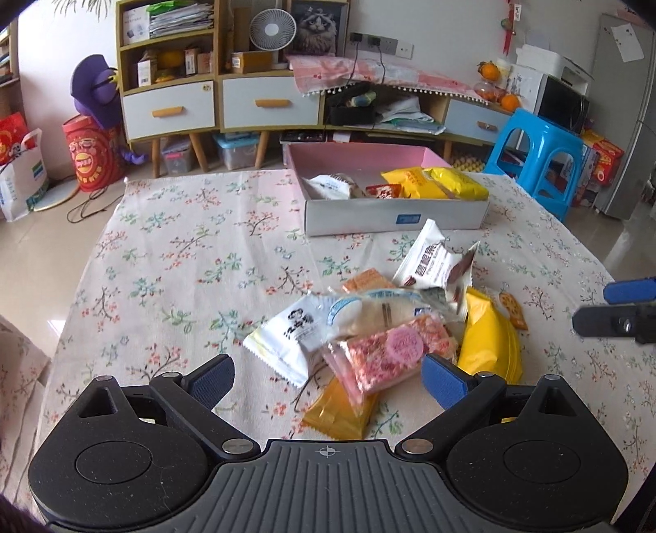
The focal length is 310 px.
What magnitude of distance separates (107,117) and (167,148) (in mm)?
314

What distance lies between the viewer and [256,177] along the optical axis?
44.6cm

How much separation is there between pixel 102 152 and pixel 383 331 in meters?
1.381

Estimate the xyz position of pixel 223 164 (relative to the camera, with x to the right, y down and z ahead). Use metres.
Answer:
(-0.447, -0.505, 1.182)

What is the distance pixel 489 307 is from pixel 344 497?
0.726 feet

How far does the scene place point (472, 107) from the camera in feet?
3.572

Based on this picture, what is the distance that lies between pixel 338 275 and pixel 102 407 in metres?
0.258

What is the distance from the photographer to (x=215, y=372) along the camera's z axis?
0.387 ft

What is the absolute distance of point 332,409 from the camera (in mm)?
199

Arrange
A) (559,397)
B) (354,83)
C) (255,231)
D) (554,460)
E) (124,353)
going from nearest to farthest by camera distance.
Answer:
(554,460)
(559,397)
(124,353)
(255,231)
(354,83)

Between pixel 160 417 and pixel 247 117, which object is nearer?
pixel 160 417

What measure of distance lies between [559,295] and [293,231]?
352 millimetres

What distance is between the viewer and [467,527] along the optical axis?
0.113 feet

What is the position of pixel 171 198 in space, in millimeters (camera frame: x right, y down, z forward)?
(-230, -124, 394)

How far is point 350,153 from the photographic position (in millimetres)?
478

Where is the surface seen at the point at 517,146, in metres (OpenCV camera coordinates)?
(0.979, -0.711, 1.256)

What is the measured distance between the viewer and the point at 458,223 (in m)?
0.380

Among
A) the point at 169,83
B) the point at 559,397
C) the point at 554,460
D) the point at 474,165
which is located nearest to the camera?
the point at 554,460

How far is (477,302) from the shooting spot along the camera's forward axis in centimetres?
23.3

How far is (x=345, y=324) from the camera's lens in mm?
213

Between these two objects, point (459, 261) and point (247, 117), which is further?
point (247, 117)

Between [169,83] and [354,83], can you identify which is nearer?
[169,83]

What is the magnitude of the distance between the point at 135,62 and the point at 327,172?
3.375 ft
